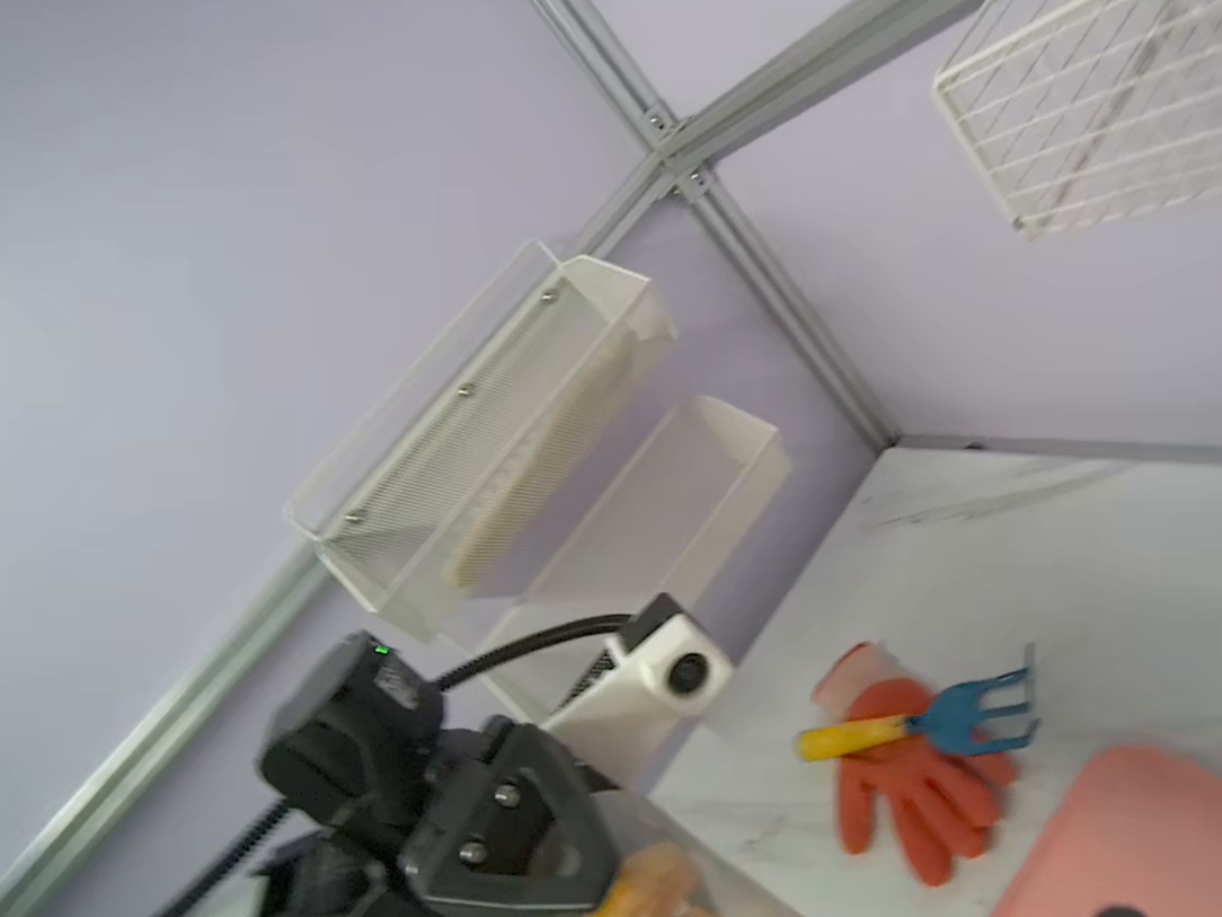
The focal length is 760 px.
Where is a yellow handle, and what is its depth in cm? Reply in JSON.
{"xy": [822, 743], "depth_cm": 63.8}
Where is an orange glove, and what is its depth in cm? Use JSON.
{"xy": [942, 790], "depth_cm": 54.7}
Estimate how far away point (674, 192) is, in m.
0.777
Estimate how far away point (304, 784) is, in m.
0.336
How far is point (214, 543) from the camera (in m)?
0.633
